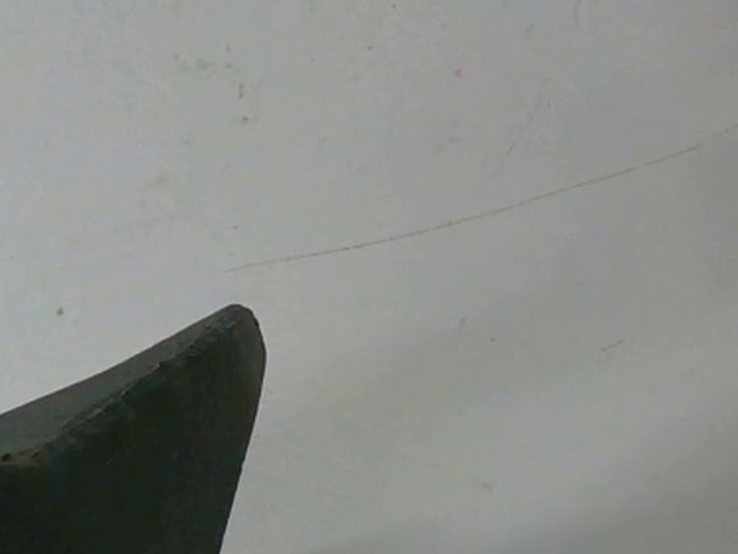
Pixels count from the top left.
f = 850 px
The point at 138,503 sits 110 mm from the camera.
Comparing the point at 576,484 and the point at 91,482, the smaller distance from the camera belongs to the point at 91,482.
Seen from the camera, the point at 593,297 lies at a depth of 332 mm.
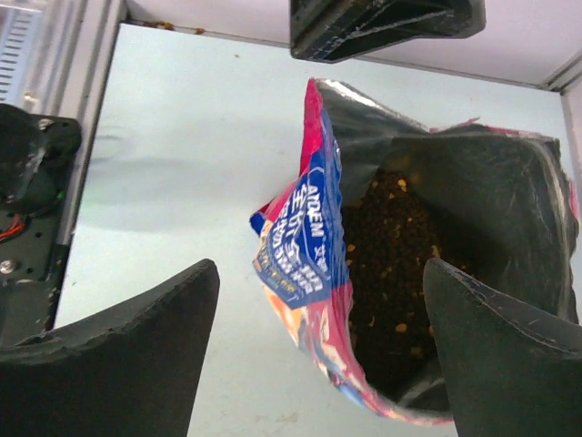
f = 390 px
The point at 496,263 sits 330 mm from the camera.
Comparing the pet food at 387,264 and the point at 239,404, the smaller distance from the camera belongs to the pet food at 387,264.
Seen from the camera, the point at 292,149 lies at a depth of 538 mm.
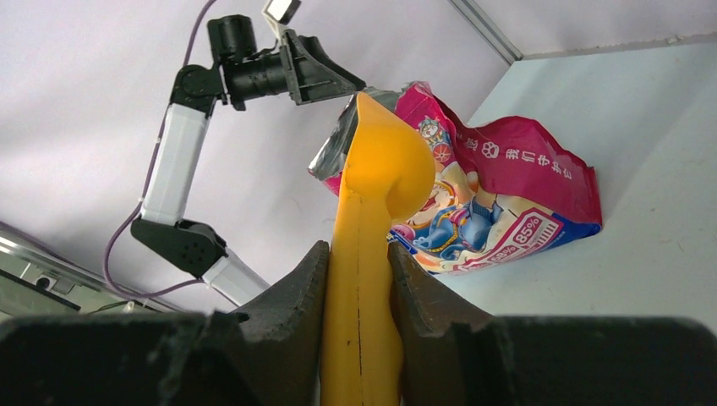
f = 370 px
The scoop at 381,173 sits 167 mm from the camera.
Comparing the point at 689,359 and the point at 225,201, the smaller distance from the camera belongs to the point at 689,359.
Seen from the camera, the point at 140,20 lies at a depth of 727 mm.
